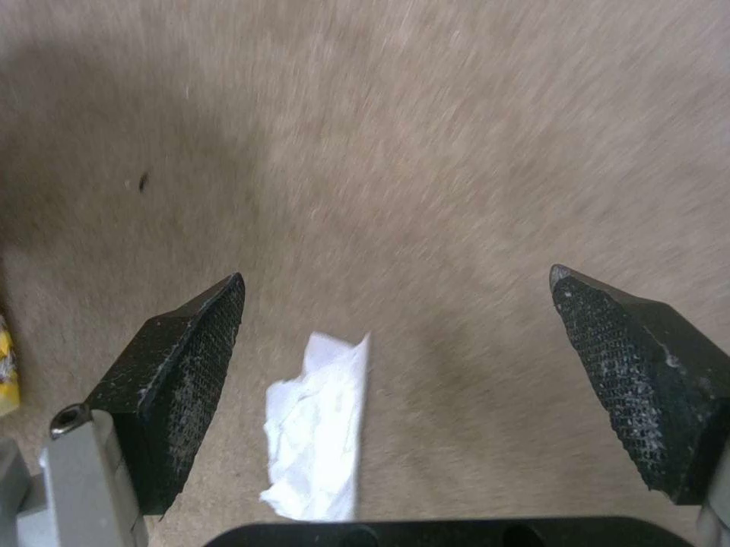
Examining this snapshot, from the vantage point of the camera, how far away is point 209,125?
31.8 centimetres

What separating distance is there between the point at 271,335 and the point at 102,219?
17.9 cm

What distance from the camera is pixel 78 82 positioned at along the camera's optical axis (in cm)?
34.8

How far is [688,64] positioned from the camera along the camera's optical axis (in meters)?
0.260

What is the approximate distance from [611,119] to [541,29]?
2.87 inches

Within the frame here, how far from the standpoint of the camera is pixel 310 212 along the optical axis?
30.7 centimetres

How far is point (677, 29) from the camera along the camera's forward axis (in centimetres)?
26.4

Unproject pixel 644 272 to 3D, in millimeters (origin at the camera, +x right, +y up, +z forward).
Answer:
(189, 2, 247)

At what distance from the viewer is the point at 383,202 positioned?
0.296 metres

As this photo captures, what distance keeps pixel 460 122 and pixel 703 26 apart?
176 mm

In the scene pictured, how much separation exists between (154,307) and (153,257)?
33 millimetres

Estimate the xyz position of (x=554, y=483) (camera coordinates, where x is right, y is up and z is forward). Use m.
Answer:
(0.134, -0.110, 0.257)

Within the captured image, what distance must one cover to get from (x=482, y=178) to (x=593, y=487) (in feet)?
0.584

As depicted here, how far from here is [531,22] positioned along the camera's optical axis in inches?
10.97

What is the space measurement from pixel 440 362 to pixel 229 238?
193 millimetres

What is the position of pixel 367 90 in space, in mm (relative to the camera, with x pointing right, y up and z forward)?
(2, 114, 302)

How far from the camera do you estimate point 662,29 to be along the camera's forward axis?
0.870 feet

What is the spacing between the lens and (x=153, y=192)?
32.8cm
